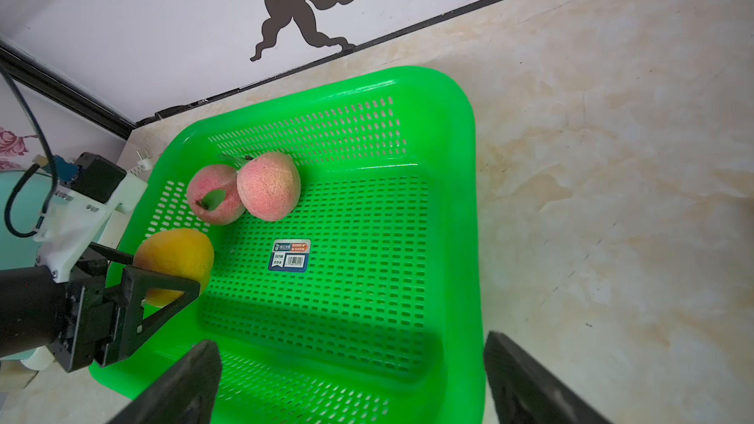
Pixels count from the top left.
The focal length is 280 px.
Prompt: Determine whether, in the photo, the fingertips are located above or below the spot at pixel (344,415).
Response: above

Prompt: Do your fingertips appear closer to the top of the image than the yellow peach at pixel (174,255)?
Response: no

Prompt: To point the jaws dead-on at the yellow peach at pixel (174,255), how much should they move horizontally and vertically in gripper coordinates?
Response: left by 0.184 m, down by 0.093 m

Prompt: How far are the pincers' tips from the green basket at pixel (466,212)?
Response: 0.110 m

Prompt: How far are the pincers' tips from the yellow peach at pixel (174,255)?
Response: 0.266 m

